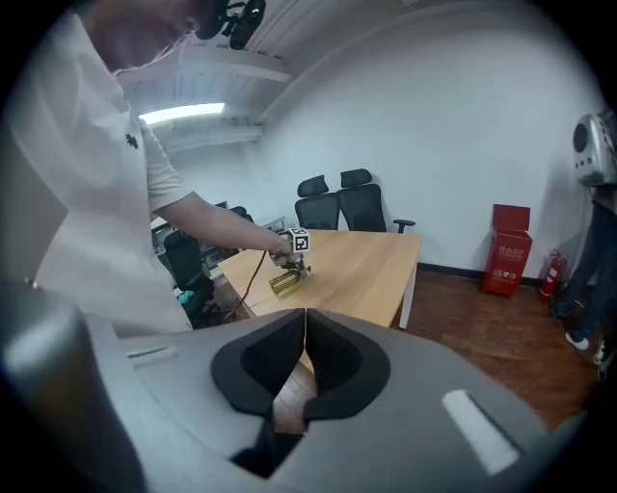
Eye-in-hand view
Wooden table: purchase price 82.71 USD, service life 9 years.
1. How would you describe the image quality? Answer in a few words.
Slightly soft, with fisheye distortion
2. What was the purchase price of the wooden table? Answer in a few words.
82.71 USD
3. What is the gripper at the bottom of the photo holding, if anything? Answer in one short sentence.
The gripper isn't holding anything.
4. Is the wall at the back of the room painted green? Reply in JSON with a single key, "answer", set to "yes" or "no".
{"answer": "no"}
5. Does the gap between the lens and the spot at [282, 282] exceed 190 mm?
Yes
